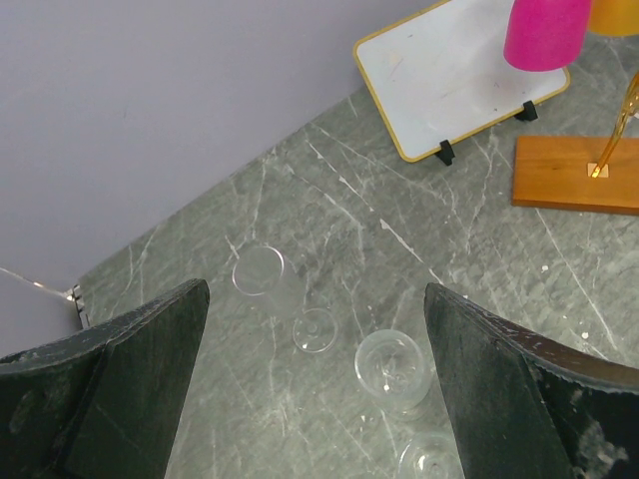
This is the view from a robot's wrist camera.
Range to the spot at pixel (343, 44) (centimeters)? 68.5 cm
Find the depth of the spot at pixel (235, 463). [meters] 0.498 m
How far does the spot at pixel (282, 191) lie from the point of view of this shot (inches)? 27.5 in
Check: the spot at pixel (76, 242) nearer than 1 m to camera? yes
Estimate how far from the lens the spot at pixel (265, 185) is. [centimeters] 71.5 cm
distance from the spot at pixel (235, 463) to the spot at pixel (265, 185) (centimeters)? 44.6 cm
